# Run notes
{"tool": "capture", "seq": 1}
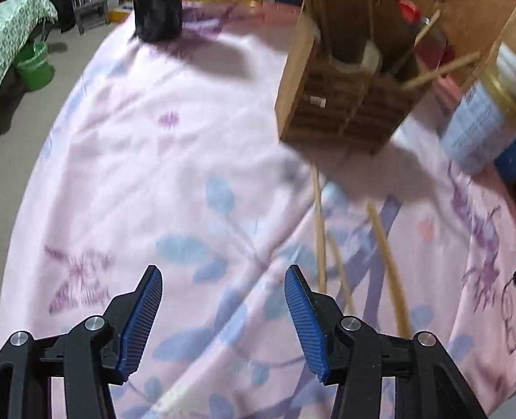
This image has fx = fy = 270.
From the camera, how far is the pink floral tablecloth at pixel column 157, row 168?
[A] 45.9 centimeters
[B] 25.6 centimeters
B
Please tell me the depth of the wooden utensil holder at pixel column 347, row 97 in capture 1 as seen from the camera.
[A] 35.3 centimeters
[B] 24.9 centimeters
B
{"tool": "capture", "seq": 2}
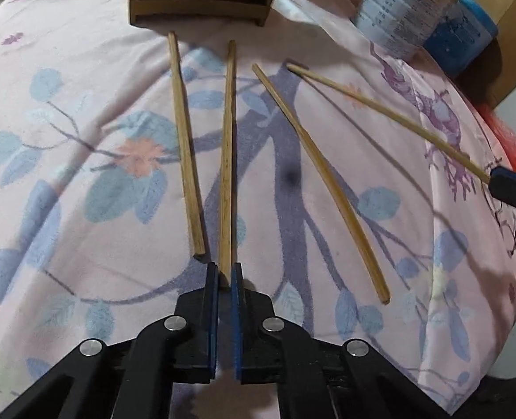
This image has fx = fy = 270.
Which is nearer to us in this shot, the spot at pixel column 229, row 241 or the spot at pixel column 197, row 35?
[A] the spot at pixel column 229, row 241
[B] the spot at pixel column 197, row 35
A
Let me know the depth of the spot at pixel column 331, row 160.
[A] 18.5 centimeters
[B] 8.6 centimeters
A
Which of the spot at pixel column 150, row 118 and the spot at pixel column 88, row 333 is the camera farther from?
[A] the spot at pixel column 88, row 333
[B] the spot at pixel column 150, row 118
B
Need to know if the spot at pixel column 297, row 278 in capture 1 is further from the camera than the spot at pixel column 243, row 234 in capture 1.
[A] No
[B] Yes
A
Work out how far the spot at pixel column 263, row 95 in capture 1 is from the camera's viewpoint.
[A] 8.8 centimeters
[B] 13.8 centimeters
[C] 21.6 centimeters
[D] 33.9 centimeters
D
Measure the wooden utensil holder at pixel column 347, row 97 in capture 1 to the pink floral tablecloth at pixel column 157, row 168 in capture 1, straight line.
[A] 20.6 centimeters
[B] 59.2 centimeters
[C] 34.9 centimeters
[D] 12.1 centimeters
A
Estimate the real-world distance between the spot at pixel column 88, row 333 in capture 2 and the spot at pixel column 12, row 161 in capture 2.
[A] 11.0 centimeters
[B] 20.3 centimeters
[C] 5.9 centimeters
A
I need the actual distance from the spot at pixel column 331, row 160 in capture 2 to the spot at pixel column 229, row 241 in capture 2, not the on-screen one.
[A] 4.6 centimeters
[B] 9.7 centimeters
B
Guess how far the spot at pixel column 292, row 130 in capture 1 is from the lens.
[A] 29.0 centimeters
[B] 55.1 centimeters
A
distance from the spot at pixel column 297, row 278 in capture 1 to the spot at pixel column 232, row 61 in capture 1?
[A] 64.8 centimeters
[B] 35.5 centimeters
B
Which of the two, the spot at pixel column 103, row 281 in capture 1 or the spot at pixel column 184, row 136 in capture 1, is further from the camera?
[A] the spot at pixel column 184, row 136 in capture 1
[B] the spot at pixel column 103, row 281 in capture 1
A
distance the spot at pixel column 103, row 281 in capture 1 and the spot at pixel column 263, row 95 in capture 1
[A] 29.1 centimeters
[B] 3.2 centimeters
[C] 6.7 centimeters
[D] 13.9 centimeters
A
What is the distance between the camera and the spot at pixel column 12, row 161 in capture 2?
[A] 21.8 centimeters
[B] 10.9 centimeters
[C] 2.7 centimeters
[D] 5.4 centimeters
B
